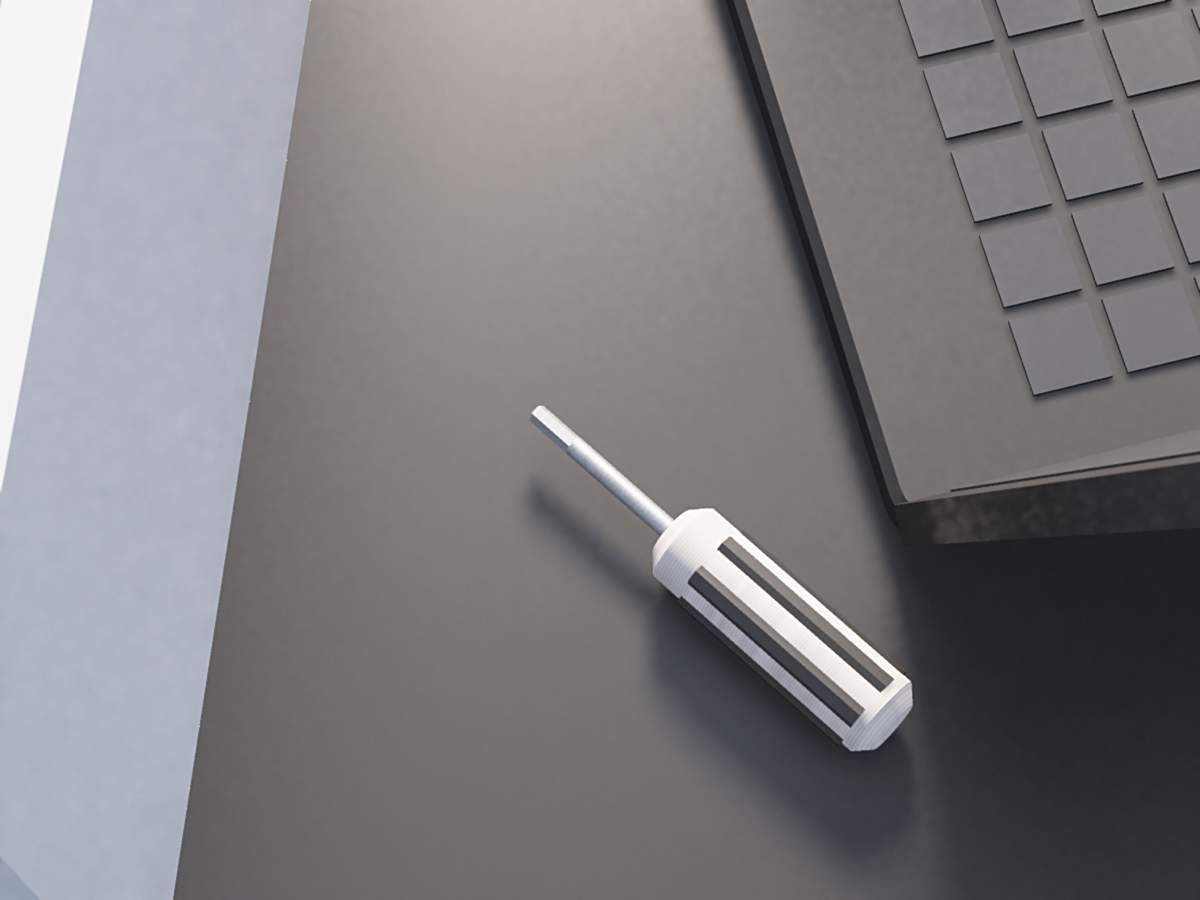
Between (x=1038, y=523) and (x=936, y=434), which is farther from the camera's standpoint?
(x=936, y=434)

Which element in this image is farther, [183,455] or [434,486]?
[434,486]

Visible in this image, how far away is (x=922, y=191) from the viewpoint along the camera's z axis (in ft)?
1.763

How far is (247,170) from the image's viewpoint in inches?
20.00

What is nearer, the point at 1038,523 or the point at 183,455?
the point at 1038,523

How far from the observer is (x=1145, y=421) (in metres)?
0.520

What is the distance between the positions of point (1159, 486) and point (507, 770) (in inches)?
7.65

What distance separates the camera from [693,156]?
553 millimetres

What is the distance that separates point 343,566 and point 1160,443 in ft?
0.519

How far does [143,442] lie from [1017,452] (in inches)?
6.85

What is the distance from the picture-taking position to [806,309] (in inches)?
21.30

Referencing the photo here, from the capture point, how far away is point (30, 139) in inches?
14.33

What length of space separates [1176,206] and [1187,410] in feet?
0.141

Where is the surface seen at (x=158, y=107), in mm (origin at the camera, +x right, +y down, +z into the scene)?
(-69, -53, 422)

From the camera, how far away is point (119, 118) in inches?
15.56

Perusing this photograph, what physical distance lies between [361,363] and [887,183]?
0.361ft

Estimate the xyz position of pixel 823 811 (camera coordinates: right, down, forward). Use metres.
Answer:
(0.042, 0.067, 0.504)

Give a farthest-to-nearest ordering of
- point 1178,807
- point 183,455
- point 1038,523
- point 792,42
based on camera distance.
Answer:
point 792,42 → point 1178,807 → point 183,455 → point 1038,523

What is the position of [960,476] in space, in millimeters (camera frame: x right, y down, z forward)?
(68, 5, 516)

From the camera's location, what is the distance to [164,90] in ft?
1.396

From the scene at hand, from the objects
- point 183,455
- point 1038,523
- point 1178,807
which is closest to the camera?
point 1038,523

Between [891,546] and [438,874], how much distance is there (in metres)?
0.107

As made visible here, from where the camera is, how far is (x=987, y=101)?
1.783ft
